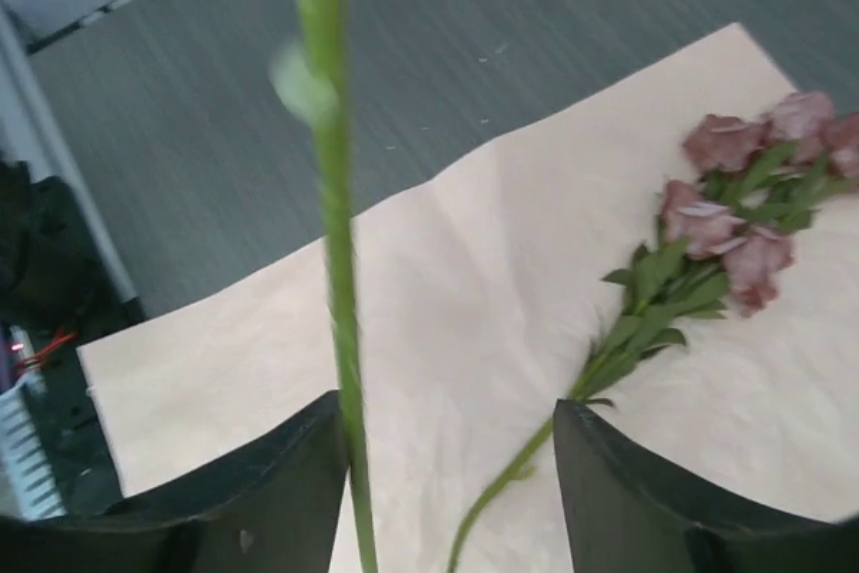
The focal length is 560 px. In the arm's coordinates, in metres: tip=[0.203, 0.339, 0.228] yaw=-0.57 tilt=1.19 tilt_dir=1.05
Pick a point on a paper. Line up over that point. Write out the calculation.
Paper: at (788, 401)
Going straight down, the gripper lands at: (493, 476)
Gap right in the picture ≈ 0.180 m
Gap up in the picture ≈ 0.043 m
Picture right, in the arm's axes = (cos(yaw), sin(yaw)) = (cos(-0.57), sin(-0.57)) = (0.842, -0.540)
Picture up, in the arm's axes = (-sin(yaw), cos(yaw)) = (0.540, 0.842)
Move = gap right × picture right + gap up × picture up = 0.180 × (0.842, -0.540) + 0.043 × (0.540, 0.842) = (0.175, -0.061) m
Target = tip + move = (0.203, 0.339) + (0.175, -0.061) = (0.378, 0.278) m
Length of the move = √(0.175² + (-0.061)²) = 0.185 m
Lined up to begin with (within 0.02 m)? 0.185 ≥ 0.02, so no
